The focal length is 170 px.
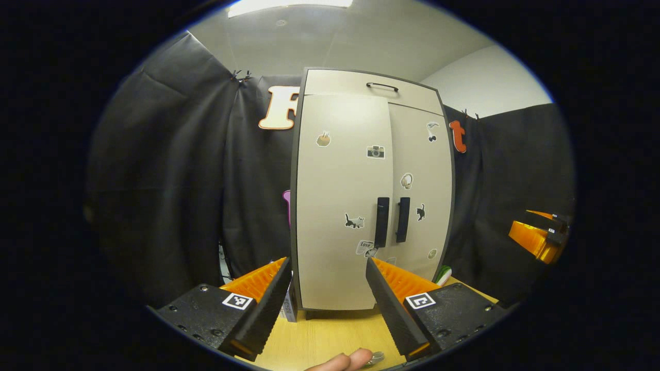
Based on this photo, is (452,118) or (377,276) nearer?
(377,276)

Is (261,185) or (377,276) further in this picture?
(261,185)

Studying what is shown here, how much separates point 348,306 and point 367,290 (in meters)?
0.103

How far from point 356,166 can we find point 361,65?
2.005 meters

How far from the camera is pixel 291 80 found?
73.0cm

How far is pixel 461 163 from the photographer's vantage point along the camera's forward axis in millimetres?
885

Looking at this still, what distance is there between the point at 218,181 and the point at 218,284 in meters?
0.563

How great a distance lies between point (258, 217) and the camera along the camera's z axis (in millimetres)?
758

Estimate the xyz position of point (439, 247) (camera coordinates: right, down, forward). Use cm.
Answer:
(39.5, 23.9, 45.9)

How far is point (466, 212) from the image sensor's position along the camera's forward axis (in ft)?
2.950

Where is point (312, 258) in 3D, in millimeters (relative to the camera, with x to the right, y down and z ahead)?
(-47, 220, 413)

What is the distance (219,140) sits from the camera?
2.029 ft

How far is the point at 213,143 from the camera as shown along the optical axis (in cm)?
57.6

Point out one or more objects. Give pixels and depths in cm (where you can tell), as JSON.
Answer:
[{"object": "yellow table", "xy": [330, 337]}, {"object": "beige cabinet", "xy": [361, 196], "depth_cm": 41.6}]

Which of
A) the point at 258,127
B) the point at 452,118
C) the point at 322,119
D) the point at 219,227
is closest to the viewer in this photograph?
the point at 322,119

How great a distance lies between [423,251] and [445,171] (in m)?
0.320

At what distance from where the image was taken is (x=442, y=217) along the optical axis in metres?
0.458

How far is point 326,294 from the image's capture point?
0.419 m
